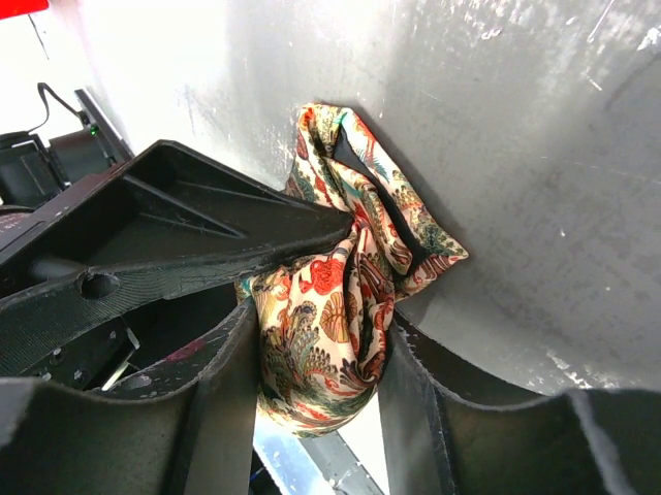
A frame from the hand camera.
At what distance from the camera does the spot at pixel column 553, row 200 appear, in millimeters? 86 millimeters
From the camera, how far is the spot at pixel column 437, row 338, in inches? 5.6 inches
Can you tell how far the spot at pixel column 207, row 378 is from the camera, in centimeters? 7.4 centimeters
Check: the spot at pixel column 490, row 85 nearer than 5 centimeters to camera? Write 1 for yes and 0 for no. 0
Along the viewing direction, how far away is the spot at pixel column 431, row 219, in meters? 0.116 meters
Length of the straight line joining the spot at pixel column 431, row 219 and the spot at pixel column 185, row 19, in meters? 0.159 meters
